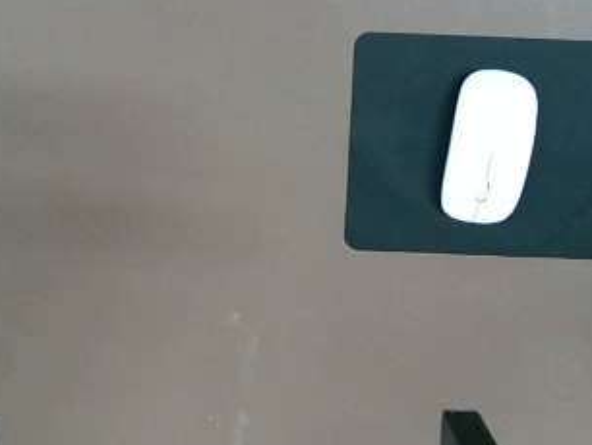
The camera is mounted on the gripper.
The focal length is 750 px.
If you pull the mouse toward the centre of the photo, on which side of it are you, right or left? left
If the gripper is at the image centre, which way, right or left, must it move in the image to get away from the mouse? left
